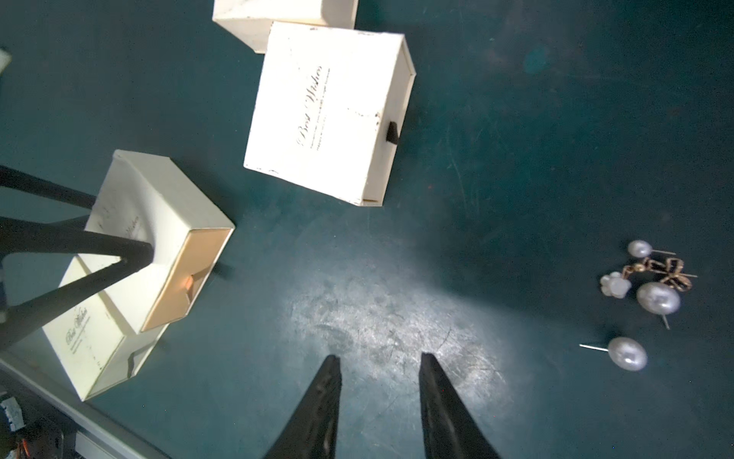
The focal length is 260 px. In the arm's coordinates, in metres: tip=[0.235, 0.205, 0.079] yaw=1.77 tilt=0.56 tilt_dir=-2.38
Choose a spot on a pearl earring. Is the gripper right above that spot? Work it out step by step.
Pearl earring: at (628, 354)
Spot straight below the gripper: (405, 313)
Gap right in the image ≈ 0.108 m
Gap up in the image ≈ -0.005 m
Image right, in the arm's axes = (cos(yaw), sin(yaw)) = (cos(1.77), sin(1.77)) = (-0.198, 0.980)
Image up, in the arm's axes = (-sin(yaw), cos(yaw)) = (-0.980, -0.198)
Move = gap right * image right + gap up * image up = 0.108 * (-0.198, 0.980) + (-0.005) * (-0.980, -0.198) = (-0.016, 0.107) m
Target = tip + move = (0.235, 0.205) + (-0.016, 0.107) = (0.219, 0.312) m
Distance to move = sqrt((-0.016)^2 + 0.107^2) = 0.108 m
Lined up (within 0.02 m)? 0.108 >= 0.02, so no
